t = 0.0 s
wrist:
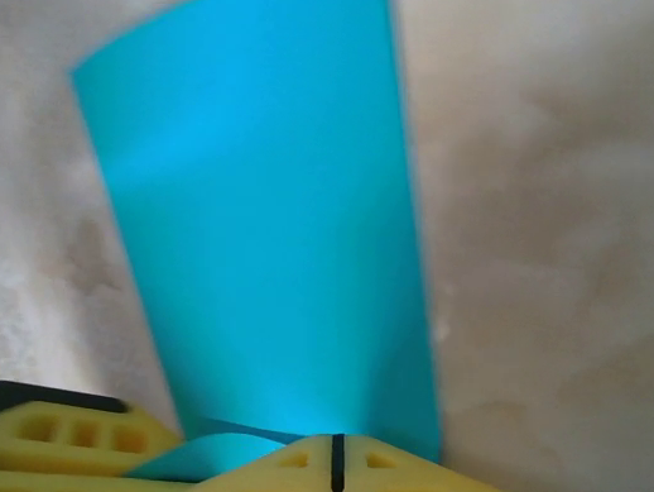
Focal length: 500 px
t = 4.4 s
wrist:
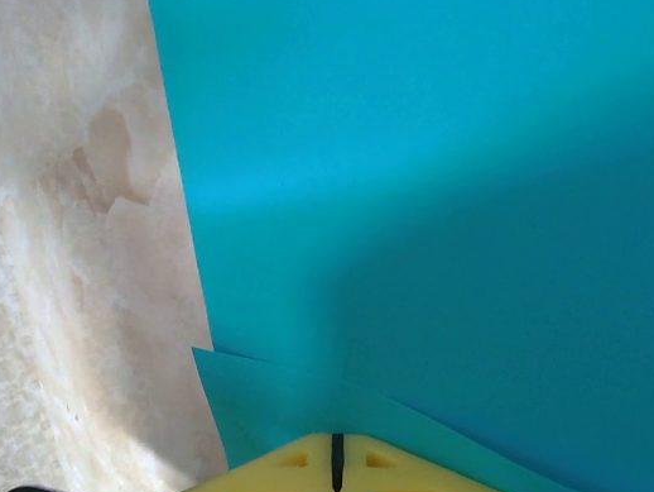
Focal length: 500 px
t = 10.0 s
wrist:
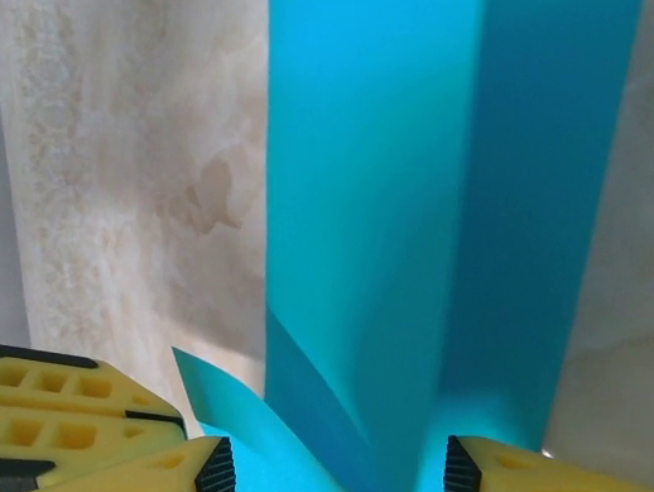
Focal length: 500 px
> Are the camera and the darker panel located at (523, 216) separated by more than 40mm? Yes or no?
yes
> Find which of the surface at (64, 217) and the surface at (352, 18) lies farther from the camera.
surface at (64, 217)
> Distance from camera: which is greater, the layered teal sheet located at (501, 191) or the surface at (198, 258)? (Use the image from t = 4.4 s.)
surface at (198, 258)
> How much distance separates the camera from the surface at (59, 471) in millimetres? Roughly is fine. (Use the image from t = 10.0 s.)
112
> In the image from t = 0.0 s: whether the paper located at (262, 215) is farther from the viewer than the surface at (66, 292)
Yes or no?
no
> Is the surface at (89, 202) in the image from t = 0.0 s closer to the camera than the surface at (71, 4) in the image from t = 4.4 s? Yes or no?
no
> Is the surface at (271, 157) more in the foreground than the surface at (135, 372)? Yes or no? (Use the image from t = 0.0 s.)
yes
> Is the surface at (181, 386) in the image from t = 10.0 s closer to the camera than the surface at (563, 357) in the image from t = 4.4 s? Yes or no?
no
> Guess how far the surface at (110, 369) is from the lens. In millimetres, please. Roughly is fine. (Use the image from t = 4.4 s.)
172
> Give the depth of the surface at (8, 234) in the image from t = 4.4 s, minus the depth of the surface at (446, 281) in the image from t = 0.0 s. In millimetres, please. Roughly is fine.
148
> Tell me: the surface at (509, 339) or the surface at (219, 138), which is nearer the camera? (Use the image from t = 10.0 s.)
surface at (509, 339)
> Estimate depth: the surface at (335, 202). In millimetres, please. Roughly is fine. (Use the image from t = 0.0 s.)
90
